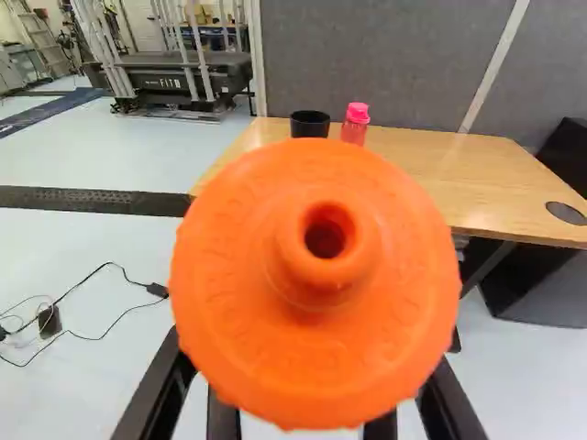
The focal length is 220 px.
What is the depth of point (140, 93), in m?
2.809
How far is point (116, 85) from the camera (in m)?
2.651
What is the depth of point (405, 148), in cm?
77.3
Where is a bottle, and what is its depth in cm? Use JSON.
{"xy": [358, 119], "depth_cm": 53.8}
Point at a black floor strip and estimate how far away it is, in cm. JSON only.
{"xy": [141, 202], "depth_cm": 166.3}
